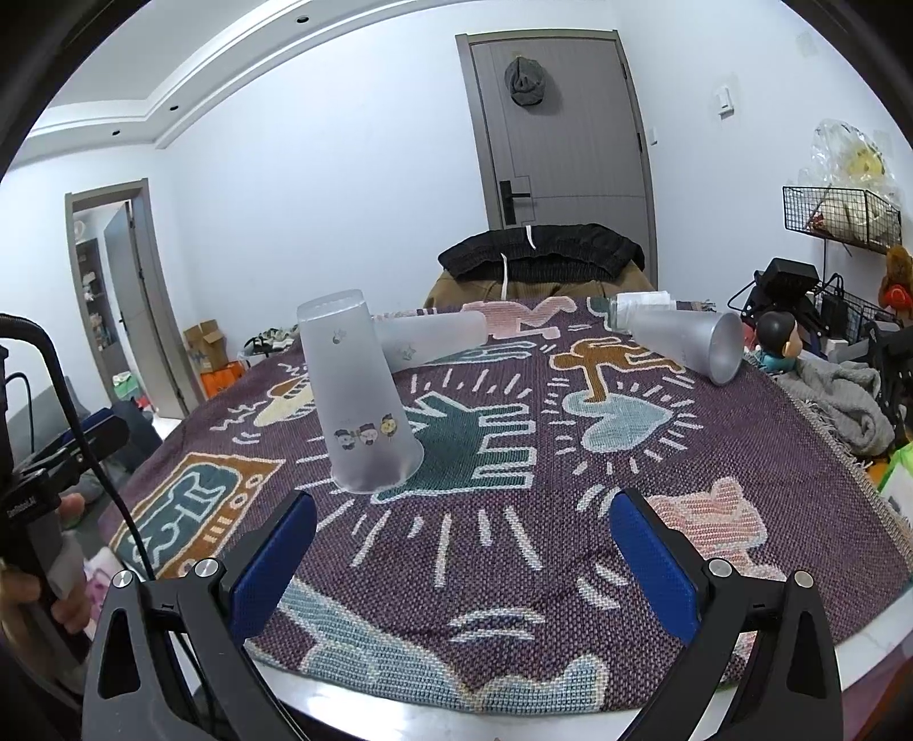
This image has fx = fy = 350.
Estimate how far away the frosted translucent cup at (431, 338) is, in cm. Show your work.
Actual span ~ 6.6 cm
Edges: (430, 314), (433, 361)
Span in pixels = sqrt((433 - 430)**2 + (361 - 314)**2) = 47 px
Depth = focal length * actual span / span in pixels = 350 * 6.6 / 47 = 49.1 cm
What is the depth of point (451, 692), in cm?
12.3
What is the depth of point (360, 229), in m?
1.771
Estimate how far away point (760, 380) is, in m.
0.297
